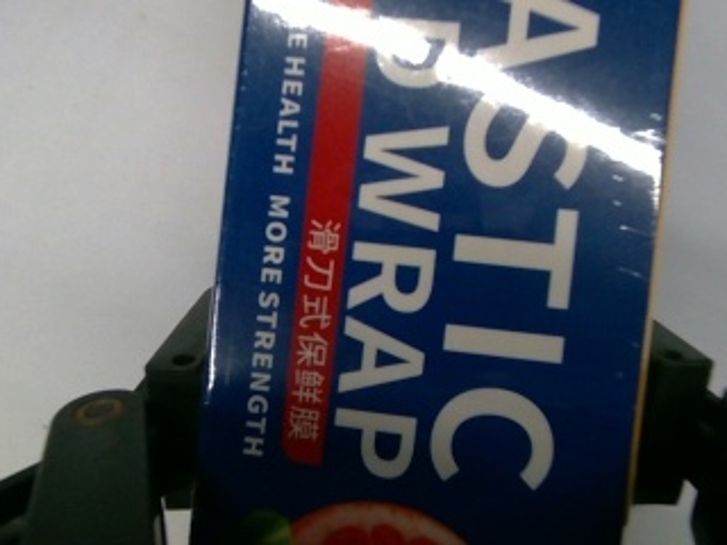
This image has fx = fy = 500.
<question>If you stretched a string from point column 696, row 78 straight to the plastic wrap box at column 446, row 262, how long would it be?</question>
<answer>Approximately 9.8 centimeters</answer>
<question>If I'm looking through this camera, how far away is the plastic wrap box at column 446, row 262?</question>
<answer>Approximately 5.8 centimeters</answer>
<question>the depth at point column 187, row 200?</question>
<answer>Approximately 11.9 centimeters</answer>
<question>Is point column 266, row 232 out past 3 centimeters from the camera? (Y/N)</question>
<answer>Y</answer>
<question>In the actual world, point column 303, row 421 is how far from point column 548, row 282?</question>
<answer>Approximately 3.4 centimeters</answer>
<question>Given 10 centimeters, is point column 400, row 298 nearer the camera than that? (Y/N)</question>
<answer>Y</answer>
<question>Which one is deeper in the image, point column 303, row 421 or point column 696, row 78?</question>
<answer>Point column 696, row 78</answer>
